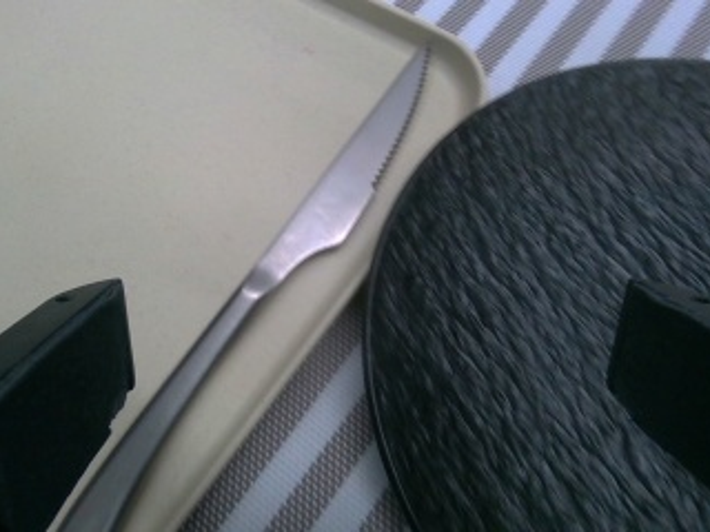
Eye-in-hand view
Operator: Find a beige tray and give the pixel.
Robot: 76,134
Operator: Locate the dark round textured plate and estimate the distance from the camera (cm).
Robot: 540,275, 16 cm
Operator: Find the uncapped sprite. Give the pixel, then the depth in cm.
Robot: No uncapped sprite in this image.
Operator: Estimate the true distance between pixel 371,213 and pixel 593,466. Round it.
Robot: Approx. 11 cm.
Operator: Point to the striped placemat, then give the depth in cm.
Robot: 298,442, 16 cm
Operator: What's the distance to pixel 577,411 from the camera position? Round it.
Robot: Approx. 15 cm.
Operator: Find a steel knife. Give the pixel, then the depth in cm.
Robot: 320,227, 18 cm
